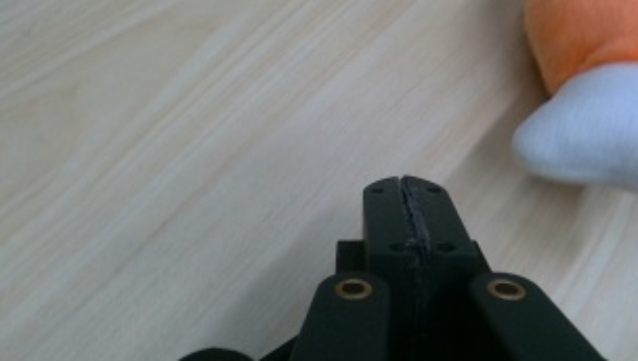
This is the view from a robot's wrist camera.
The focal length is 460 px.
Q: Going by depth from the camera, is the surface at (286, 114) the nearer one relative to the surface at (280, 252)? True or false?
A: False
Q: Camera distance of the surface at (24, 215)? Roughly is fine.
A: 147 millimeters
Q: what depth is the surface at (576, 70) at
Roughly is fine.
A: 133 millimeters
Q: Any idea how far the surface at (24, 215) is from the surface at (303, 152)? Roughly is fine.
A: 87 millimeters
